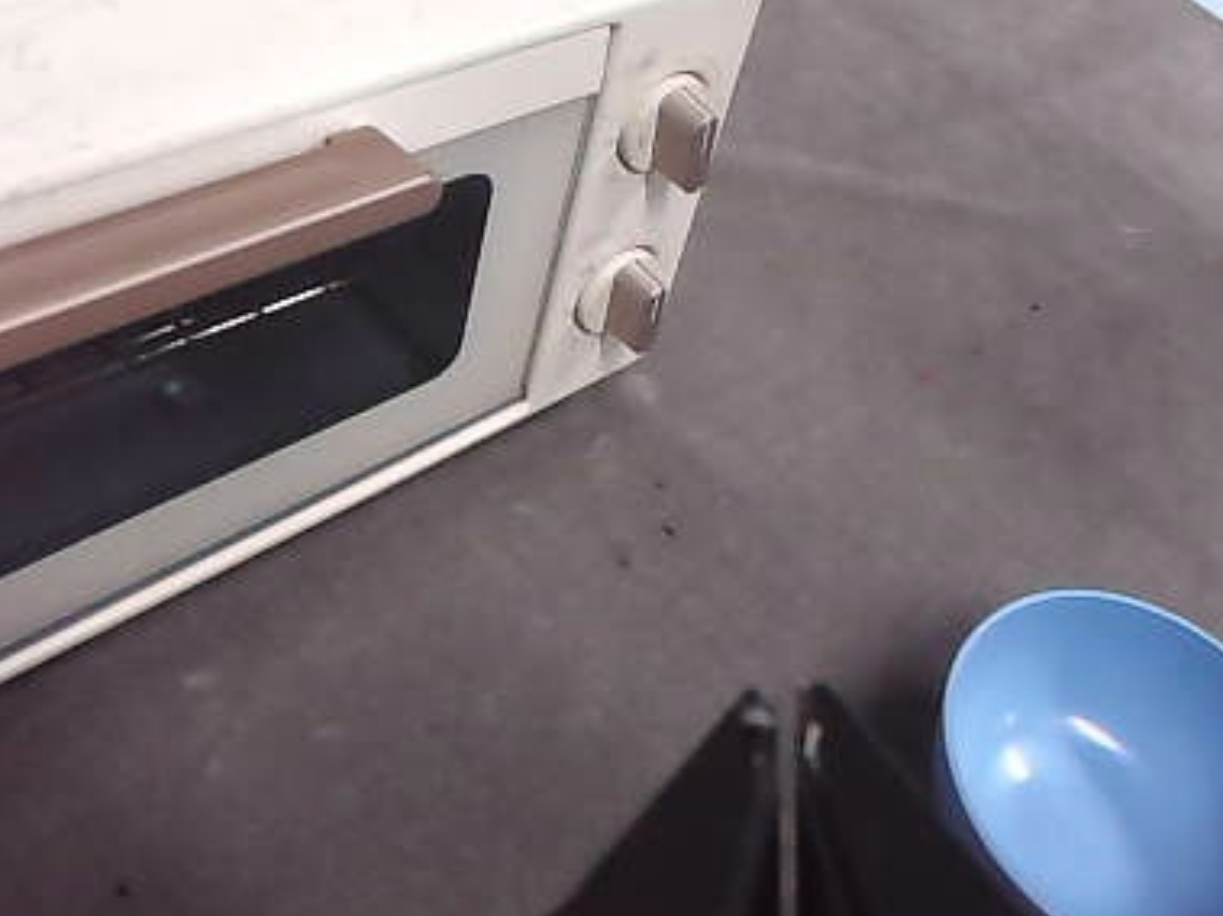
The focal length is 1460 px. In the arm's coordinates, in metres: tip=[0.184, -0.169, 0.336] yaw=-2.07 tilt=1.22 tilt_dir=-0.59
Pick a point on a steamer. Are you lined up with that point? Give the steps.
Steamer: at (153, 153)
Where the gripper would land if it went straight down: below the image
Error right in the image ≈ -0.119 m
Error up in the image ≈ 0.194 m
Image right, in the arm's axes = (cos(yaw), sin(yaw)) = (cos(-2.07), sin(-2.07)) = (-0.479, -0.878)
Image up, in the arm's axes = (-sin(yaw), cos(yaw)) = (0.878, -0.479)
Move = error right × image right + error up × image up = -0.119 × (-0.479, -0.878) + 0.194 × (0.878, -0.479) = (0.227, 0.012) m
Target = tip + move = (0.184, -0.169) + (0.227, 0.012) = (0.411, -0.157) m
Length of the move = √(0.227² + 0.012²) = 0.227 m
Lined up (within 0.02 m)? 0.227 ≥ 0.02, so no
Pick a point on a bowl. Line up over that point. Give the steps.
Bowl: at (1143, 785)
Where the gripper would land if it went straight down: below the image
Error right in the image ≈ 0.200 m
Error up in the image ≈ 0.214 m
Image right, in the arm's axes = (cos(yaw), sin(yaw)) = (cos(-2.07), sin(-2.07)) = (-0.479, -0.878)
Image up, in the arm's axes = (-sin(yaw), cos(yaw)) = (0.878, -0.479)
Move = error right × image right + error up × image up = 0.200 × (-0.479, -0.878) + 0.214 × (0.878, -0.479) = (0.092, -0.278) m
Target = tip + move = (0.184, -0.169) + (0.092, -0.278) = (0.276, -0.447) m
Length of the move = √(0.092² + (-0.278)²) = 0.293 m
Already lined up (within 0.02 m)? 0.293 ≥ 0.02, so no
